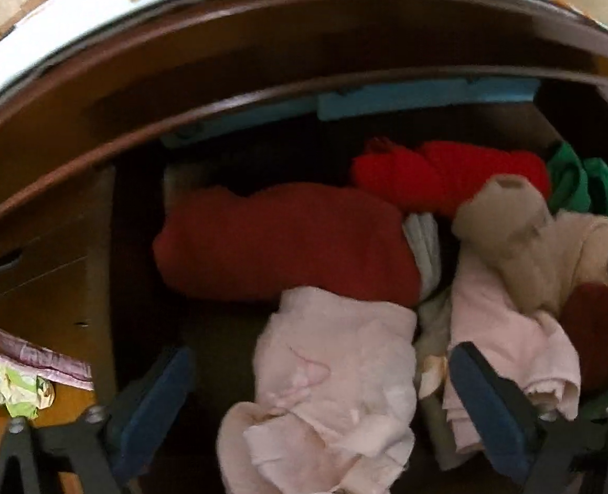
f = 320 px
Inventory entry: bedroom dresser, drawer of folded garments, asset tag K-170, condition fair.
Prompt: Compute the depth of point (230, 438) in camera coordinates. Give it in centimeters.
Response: 10 centimetres

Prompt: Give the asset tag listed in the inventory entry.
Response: K-170

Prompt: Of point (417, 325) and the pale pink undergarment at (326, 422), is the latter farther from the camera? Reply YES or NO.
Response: NO

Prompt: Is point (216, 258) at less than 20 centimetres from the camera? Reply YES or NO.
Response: YES

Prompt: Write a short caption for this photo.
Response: Rolled clothes in an open drawer

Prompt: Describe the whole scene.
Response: The camera looks down into a dark wooden drawer containing soft fabric items, including a dark red roll, a bright red bundle, and pale pink and beige pieces, with some green at the right. Two dark gripper fingers reach in from the bottom of the frame. Outside the drawer at the lower left, there is a pink edge and something yellow-green.

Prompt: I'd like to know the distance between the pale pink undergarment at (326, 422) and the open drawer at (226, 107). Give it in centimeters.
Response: 12 centimetres

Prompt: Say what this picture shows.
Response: An open wooden drawer holds rolled and folded fabric items in red, pale pink, beige and green, with gripper fingers visible at the bottom of the view.

